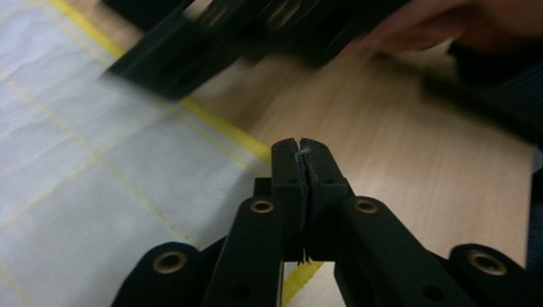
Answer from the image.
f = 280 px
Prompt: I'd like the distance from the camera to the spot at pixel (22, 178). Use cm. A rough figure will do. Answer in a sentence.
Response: The depth of the spot at pixel (22, 178) is 11 cm.

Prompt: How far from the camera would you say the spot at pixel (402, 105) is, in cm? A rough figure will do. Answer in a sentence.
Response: The spot at pixel (402, 105) appears at a camera distance of 16 cm.

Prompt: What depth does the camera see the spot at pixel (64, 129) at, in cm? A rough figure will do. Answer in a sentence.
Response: The estimated depth of the spot at pixel (64, 129) from the camera is 12 cm.

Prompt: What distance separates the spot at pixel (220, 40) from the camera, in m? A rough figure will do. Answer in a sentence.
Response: The spot at pixel (220, 40) lies at roughly 0.07 m from the camera.

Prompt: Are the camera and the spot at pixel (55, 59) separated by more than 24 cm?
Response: Nope

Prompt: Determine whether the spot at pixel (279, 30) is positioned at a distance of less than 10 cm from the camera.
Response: Yep

